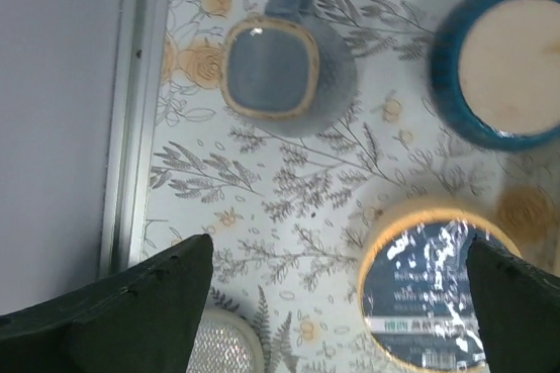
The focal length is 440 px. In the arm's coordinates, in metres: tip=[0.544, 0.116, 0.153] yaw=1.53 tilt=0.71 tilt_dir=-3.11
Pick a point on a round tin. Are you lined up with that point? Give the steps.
Round tin: pixel (424, 295)
Spot straight below the gripper: (350, 178)
Error right in the image: about 0.045 m
Error up in the image: about -0.062 m
Image right, in the arm's axes = (cos(yaw), sin(yaw)) = (cos(1.53), sin(1.53)) = (0.041, 0.999)
Image up, in the arm's axes = (-sin(yaw), cos(yaw)) = (-0.999, 0.041)
Move = error right * image right + error up * image up = 0.045 * (0.041, 0.999) + (-0.062) * (-0.999, 0.041) = (0.064, 0.042) m
Target = tip + move = (0.544, 0.116) + (0.064, 0.042) = (0.608, 0.158) m
Distance to move = sqrt(0.064^2 + 0.042^2) = 0.077 m
Lined up (within 0.02 m)? 0.077 >= 0.02, so no
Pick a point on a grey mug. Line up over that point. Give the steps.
Grey mug: pixel (287, 68)
Spot straight below the gripper: (350, 178)
Error right in the image: about -0.024 m
Error up in the image: about 0.061 m
Image right, in the arm's axes = (cos(yaw), sin(yaw)) = (cos(1.53), sin(1.53)) = (0.041, 0.999)
Image up, in the arm's axes = (-sin(yaw), cos(yaw)) = (-0.999, 0.041)
Move = error right * image right + error up * image up = -0.024 * (0.041, 0.999) + 0.061 * (-0.999, 0.041) = (-0.062, -0.021) m
Target = tip + move = (0.544, 0.116) + (-0.062, -0.021) = (0.482, 0.095) m
Distance to move = sqrt((-0.062)^2 + (-0.021)^2) = 0.065 m
Lined up before moving (within 0.02 m)? 0.065 >= 0.02, so no
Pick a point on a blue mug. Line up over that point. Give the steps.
Blue mug: pixel (523, 64)
Spot straight below the gripper: (350, 178)
Error right in the image: about 0.081 m
Error up in the image: about 0.065 m
Image right, in the arm's axes = (cos(yaw), sin(yaw)) = (cos(1.53), sin(1.53)) = (0.041, 0.999)
Image up, in the arm's axes = (-sin(yaw), cos(yaw)) = (-0.999, 0.041)
Move = error right * image right + error up * image up = 0.081 * (0.041, 0.999) + 0.065 * (-0.999, 0.041) = (-0.062, 0.084) m
Target = tip + move = (0.544, 0.116) + (-0.062, 0.084) = (0.482, 0.200) m
Distance to move = sqrt((-0.062)^2 + 0.084^2) = 0.104 m
Lined up before moving (within 0.02 m)? 0.104 >= 0.02, so no
